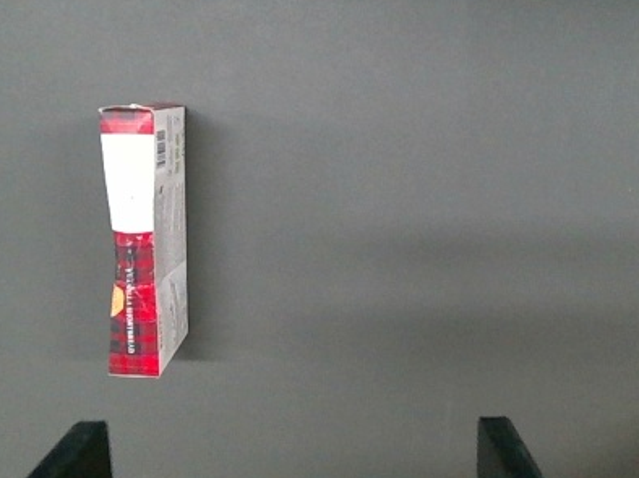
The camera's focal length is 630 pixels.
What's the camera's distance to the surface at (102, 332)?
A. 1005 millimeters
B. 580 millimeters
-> B. 580 millimeters
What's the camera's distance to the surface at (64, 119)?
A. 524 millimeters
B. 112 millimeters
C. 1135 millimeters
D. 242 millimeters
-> A. 524 millimeters
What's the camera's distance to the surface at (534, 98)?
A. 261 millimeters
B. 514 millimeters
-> B. 514 millimeters
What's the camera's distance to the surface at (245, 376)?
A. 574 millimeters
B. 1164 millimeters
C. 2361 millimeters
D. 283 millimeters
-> A. 574 millimeters
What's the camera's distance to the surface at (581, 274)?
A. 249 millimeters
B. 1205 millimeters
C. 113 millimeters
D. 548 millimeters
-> D. 548 millimeters
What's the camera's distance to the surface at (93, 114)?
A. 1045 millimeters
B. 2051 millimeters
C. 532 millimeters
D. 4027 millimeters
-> C. 532 millimeters
